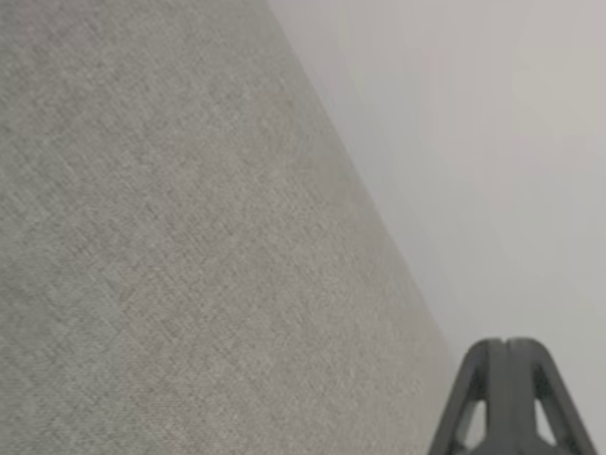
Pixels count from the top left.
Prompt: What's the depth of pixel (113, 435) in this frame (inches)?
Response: 8.5 in

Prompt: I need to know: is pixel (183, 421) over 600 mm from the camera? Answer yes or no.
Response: no

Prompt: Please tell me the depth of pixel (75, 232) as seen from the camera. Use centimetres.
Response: 23.3 cm

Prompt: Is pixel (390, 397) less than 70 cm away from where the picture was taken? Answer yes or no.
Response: yes

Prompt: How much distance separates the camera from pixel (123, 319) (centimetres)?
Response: 23.5 cm

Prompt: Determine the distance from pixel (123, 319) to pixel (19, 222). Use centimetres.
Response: 4.1 cm

